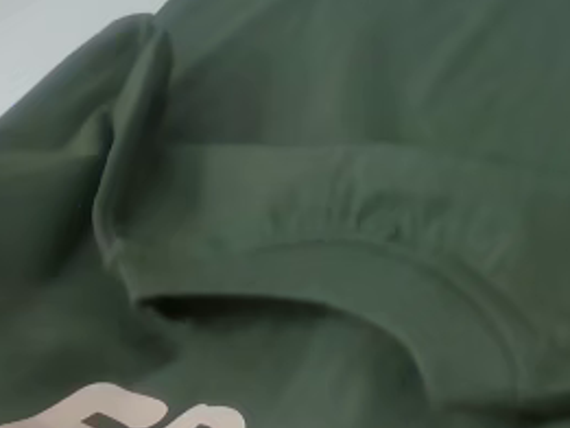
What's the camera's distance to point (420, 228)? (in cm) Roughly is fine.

Looks like 40 centimeters.

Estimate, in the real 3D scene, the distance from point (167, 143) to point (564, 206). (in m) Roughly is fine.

Close to 0.21 meters.

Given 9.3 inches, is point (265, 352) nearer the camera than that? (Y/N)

N

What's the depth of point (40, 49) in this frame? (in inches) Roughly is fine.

Around 30 inches.

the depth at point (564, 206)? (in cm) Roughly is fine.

Roughly 37 centimeters.

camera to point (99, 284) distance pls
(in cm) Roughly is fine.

I'd estimate 48 centimeters.

